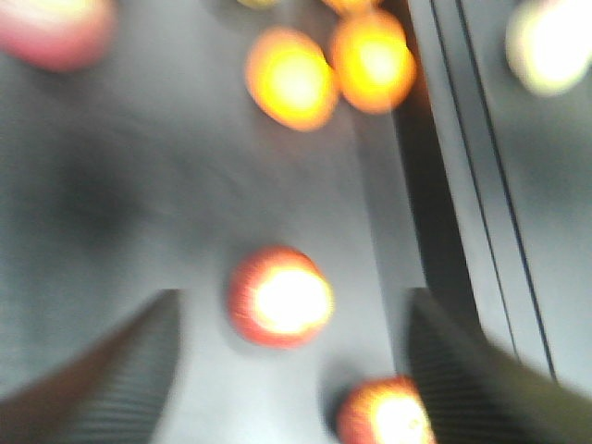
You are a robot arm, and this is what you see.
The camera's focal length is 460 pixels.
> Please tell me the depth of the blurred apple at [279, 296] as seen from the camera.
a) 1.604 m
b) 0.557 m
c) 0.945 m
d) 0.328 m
d
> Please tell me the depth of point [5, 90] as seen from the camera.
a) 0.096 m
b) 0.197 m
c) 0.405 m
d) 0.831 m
c
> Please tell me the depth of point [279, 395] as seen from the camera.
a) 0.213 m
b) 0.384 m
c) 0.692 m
b
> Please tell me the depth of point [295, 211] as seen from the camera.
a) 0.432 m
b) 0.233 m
a
